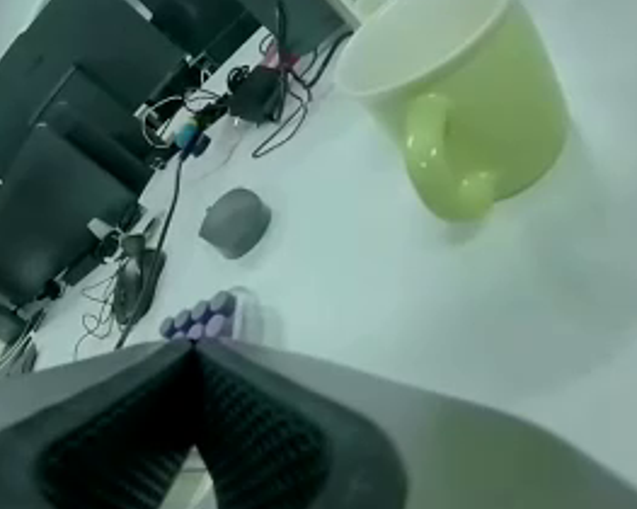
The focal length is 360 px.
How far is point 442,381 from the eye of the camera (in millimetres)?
158

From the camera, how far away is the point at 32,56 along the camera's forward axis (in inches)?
20.87

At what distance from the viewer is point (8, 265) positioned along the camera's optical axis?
0.714 metres

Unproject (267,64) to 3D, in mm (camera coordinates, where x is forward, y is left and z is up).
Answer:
(515, 67, 291)

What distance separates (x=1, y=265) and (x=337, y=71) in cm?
97.2

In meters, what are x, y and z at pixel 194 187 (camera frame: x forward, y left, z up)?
(0.488, 0.170, 0.090)

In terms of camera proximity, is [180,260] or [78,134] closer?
[180,260]

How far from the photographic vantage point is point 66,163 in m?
0.525

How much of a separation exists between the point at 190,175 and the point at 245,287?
0.313 metres

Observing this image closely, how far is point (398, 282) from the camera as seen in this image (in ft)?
0.655

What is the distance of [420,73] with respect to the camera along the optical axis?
0.413 ft

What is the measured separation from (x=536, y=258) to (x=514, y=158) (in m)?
0.042

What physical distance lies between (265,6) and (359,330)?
398mm

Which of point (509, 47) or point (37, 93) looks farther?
point (37, 93)

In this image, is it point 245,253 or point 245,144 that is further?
point 245,144

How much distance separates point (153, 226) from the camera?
51.3 centimetres

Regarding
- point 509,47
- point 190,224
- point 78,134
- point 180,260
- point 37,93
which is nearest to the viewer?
point 509,47

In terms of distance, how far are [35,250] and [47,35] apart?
1.640 feet

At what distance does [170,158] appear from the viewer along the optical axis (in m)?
0.593

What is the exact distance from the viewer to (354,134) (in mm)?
301

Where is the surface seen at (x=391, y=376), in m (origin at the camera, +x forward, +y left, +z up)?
(0.174, -0.033, -0.055)

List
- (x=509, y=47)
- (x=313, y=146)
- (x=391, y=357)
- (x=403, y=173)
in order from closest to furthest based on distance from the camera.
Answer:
(x=509, y=47) → (x=391, y=357) → (x=403, y=173) → (x=313, y=146)

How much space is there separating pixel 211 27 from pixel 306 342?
644 mm
